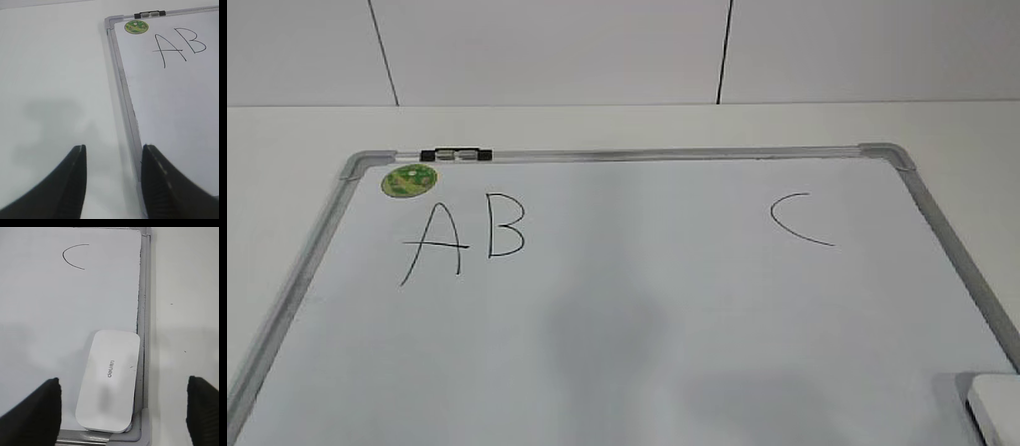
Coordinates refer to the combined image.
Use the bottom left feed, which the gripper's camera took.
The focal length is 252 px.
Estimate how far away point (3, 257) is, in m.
0.45
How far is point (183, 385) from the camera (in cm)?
32.9
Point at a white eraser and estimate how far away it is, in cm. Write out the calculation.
Location: (109, 380)
Edge pixels: (83, 377), (134, 384)
Apparent size = sqrt((134 - 83)^2 + (384 - 377)^2) = 51 px
Real size ≈ 6.4 cm
Distance from the camera = focal length * real size / apparent size = 252 * 6.4 / 51 = 31.6 cm
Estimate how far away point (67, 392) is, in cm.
32.1
